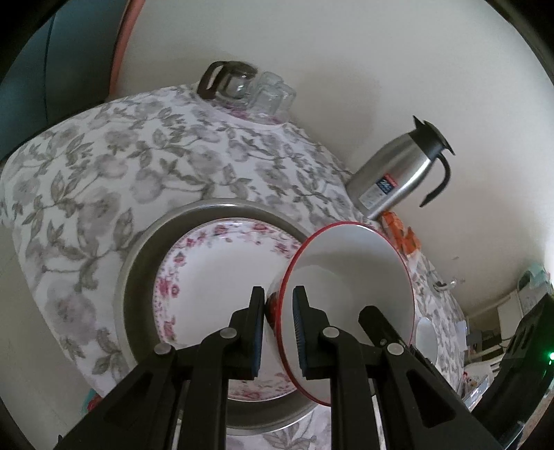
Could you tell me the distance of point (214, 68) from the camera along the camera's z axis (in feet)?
1.114

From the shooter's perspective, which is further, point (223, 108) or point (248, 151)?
point (223, 108)

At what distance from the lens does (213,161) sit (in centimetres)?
33.2

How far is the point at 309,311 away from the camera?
0.096 m

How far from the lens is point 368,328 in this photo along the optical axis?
14.3 cm

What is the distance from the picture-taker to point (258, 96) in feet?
1.340

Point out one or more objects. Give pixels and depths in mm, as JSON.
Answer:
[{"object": "pink-flowered plate", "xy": [225, 263], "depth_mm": 219}, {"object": "round metal tray", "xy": [139, 277], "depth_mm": 149}]

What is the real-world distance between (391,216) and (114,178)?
566 mm

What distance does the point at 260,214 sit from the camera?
0.237m

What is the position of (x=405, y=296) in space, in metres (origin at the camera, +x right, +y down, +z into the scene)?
(0.102, 0.046, 0.140)

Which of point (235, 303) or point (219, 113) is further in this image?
point (219, 113)

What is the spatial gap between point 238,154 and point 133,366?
0.364m

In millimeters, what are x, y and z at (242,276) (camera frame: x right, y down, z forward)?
(-35, 41, 225)

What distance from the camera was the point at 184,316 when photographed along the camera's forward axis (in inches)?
6.71

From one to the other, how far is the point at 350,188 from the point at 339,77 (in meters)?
0.334

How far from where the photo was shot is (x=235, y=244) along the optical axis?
0.230 m

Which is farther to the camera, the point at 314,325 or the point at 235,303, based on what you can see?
the point at 235,303

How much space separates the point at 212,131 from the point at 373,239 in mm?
371
